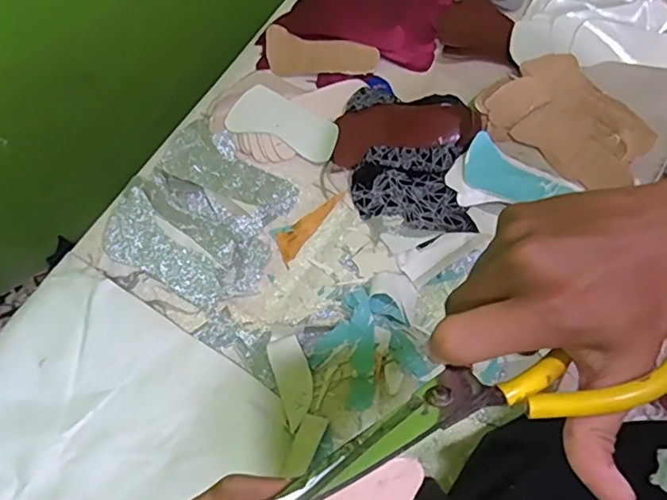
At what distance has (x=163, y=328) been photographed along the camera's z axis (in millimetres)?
695

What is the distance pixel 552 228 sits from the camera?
0.840ft

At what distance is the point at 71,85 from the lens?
116.6 cm

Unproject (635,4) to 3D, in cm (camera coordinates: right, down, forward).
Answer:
(43.6, -35.5, 82.2)

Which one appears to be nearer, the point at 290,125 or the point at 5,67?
the point at 290,125

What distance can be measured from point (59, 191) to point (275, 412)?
96.9 cm

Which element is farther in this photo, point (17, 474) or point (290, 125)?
point (290, 125)

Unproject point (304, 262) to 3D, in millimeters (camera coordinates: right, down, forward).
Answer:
(-37, 16, 731)

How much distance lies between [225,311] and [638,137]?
0.575 metres

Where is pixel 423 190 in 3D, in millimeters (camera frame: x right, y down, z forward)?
(118, -79, 749)

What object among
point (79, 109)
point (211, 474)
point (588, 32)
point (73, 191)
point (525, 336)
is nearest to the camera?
point (525, 336)

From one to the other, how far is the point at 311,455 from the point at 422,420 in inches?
16.89

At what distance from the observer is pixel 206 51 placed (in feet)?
4.142

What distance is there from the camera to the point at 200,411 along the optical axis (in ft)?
2.181

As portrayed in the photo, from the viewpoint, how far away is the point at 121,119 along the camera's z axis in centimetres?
128.8

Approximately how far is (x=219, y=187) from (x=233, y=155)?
54mm

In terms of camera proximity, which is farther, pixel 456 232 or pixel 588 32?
pixel 588 32

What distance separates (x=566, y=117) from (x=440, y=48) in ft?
0.679

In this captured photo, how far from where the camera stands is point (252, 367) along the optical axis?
67.8 centimetres

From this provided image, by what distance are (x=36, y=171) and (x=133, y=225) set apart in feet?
2.225

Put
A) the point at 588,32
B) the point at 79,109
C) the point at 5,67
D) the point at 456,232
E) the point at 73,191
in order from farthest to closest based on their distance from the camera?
the point at 73,191, the point at 79,109, the point at 5,67, the point at 588,32, the point at 456,232

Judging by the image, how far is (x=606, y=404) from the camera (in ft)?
0.783

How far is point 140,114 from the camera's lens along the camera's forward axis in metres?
1.309
